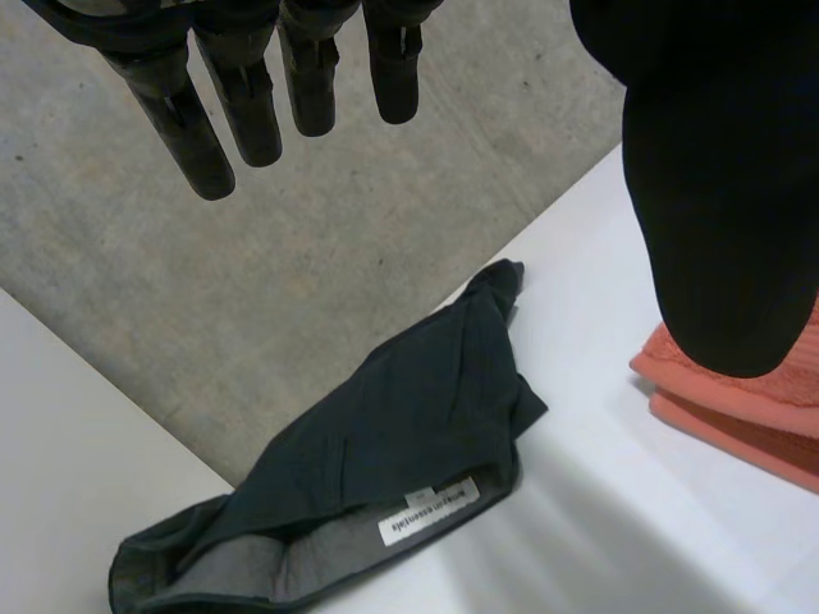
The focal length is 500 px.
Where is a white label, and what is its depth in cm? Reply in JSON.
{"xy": [411, 521], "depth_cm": 33.6}
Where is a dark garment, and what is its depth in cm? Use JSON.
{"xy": [437, 406], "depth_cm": 37.6}
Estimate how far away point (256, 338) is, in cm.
66.9
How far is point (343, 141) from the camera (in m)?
0.64
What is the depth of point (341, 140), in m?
0.64
